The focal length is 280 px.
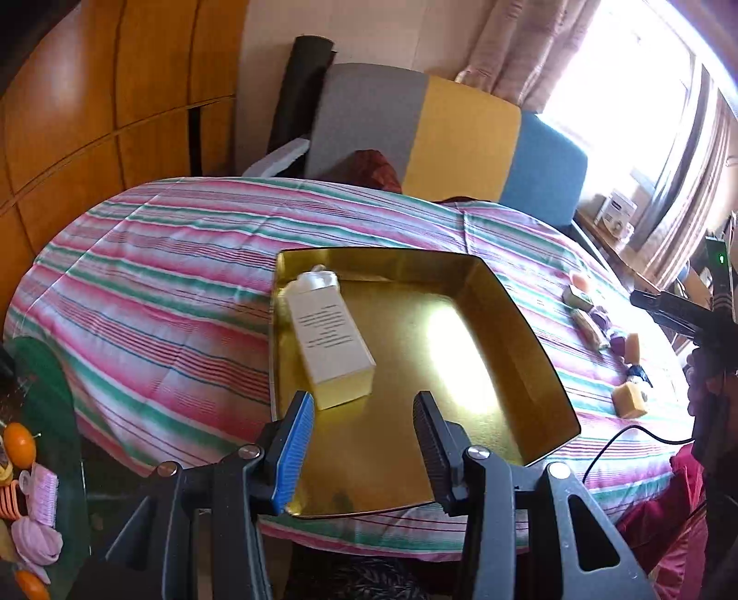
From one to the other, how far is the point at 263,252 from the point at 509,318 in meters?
0.343

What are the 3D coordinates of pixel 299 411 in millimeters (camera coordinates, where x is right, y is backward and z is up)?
(-24, -101, -34)

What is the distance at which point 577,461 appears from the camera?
0.232m

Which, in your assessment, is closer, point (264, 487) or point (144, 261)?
point (264, 487)

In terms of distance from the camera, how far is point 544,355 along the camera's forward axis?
261 mm

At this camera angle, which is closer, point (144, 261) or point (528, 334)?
point (528, 334)

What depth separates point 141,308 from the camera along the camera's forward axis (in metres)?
0.278

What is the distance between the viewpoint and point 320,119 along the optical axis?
85.0cm

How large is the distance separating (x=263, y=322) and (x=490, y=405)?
26.5 cm

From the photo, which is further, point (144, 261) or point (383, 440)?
point (144, 261)

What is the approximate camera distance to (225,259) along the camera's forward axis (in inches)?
14.20

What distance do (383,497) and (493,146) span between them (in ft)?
3.628

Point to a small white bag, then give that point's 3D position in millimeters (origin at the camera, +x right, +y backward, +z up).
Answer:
(318, 279), at (-46, -290, 43)

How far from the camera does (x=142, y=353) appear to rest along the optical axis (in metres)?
0.239

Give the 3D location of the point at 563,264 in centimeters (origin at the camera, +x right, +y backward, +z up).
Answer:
(46.2, -52.3, 13.3)

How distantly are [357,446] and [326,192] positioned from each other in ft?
1.576

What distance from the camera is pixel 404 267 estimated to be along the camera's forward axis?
14.34 inches

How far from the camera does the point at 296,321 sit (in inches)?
9.32
